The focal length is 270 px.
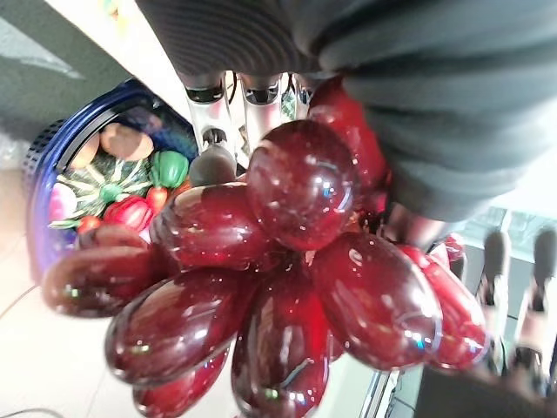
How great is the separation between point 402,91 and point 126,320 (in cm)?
8.1

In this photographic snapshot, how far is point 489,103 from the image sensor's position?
0.045m

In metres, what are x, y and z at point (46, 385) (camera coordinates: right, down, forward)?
(-0.703, 0.469, 0.799)

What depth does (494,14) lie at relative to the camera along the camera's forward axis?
3.5 centimetres

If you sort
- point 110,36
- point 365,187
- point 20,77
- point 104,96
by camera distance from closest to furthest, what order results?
point 365,187 → point 110,36 → point 104,96 → point 20,77

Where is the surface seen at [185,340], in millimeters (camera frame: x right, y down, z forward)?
(-25, 29, 69)

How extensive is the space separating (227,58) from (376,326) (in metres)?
0.080

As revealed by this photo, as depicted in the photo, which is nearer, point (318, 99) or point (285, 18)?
point (285, 18)

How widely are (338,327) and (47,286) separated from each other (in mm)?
83

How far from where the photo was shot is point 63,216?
505 millimetres

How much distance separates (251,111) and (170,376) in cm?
11.3

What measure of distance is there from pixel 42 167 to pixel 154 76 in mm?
194

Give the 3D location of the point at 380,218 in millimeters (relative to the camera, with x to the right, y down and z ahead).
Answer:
(31, -3, 88)

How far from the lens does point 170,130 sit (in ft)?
1.731

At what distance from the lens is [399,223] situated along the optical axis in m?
0.081

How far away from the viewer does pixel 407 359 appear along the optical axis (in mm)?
64

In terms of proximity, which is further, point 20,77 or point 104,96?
point 20,77

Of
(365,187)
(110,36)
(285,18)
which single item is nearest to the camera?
(285,18)

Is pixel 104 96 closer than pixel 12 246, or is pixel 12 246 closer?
pixel 104 96

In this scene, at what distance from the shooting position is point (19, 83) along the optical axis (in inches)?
21.78

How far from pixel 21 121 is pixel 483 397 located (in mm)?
855

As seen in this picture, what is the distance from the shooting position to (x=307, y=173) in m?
0.060

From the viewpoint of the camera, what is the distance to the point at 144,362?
0.066 metres
